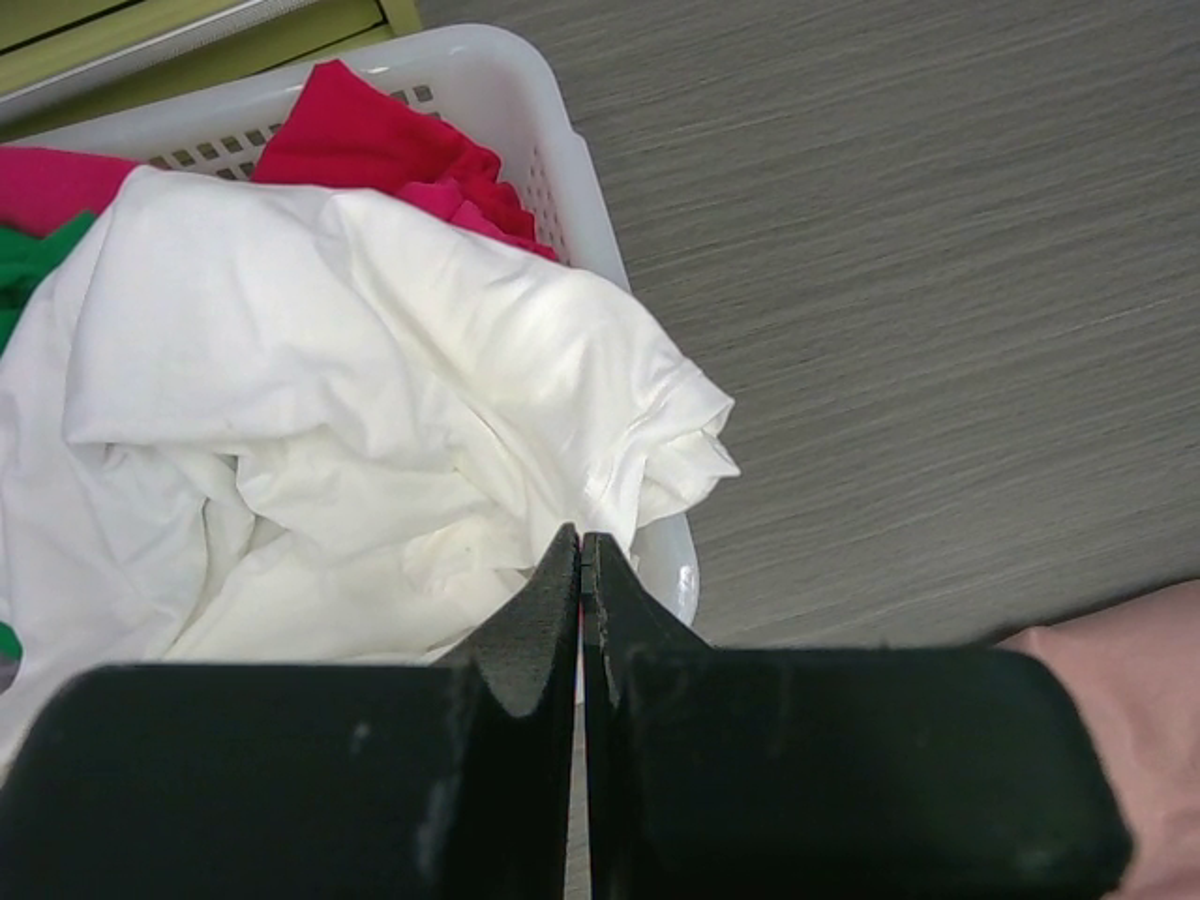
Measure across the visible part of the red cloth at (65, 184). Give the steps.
Real size ≈ 2.7 cm
Edges: (62, 224), (68, 153)
Size in pixels = √((68 − 62)² + (224 − 153)²) = 71 px
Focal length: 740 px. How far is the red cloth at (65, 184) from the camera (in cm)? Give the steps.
Distance = focal length × real size ÷ size in pixels = 740 × 2.7 ÷ 71 = 28.1 cm
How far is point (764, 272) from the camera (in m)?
0.379
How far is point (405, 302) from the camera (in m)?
0.252
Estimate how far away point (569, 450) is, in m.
0.237
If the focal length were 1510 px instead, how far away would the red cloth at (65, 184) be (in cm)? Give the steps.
Distance = focal length × real size ÷ size in pixels = 1510 × 2.7 ÷ 71 = 57.4 cm
